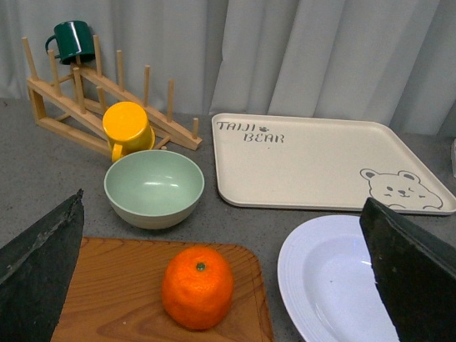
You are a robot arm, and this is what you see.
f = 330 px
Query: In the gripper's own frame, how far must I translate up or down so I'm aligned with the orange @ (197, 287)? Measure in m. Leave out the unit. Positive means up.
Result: -0.199
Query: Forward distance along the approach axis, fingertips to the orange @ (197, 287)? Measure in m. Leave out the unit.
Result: 0.122
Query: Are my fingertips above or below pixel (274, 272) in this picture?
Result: above
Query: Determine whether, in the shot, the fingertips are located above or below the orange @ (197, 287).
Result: above
